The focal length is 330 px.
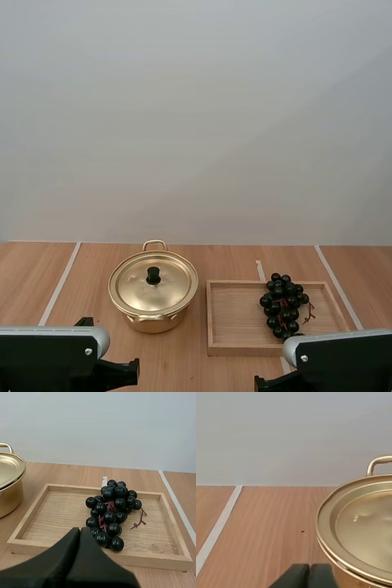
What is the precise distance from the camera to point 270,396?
0.443 metres

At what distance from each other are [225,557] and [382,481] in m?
0.186

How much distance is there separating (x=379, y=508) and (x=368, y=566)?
0.076 metres

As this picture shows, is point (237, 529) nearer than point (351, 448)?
Yes

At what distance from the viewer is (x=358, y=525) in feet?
0.904

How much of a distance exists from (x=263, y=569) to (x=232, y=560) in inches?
1.51

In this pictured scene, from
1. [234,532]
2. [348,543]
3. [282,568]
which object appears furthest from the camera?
[234,532]

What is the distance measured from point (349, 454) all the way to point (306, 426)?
0.073 metres

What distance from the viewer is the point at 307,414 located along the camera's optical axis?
447mm

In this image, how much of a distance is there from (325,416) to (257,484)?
5.85 inches

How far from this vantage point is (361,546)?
0.820 feet

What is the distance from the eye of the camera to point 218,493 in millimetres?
498

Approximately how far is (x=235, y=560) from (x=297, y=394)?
0.734 ft

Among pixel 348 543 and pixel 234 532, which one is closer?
pixel 348 543

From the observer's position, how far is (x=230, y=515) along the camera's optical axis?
44.0cm

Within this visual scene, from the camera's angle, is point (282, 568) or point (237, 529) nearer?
point (282, 568)

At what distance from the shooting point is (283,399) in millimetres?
442

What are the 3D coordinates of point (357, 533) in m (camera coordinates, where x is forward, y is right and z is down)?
(0.266, 0.053, 0.036)

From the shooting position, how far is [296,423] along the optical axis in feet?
1.494

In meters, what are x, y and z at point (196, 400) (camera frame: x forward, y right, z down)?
(0.459, -0.126, -0.117)

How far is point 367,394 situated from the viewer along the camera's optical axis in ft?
1.383

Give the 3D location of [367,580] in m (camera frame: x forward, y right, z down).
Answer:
(0.221, 0.050, 0.063)

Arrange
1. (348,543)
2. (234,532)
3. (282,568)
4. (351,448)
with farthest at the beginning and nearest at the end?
(351,448)
(234,532)
(282,568)
(348,543)
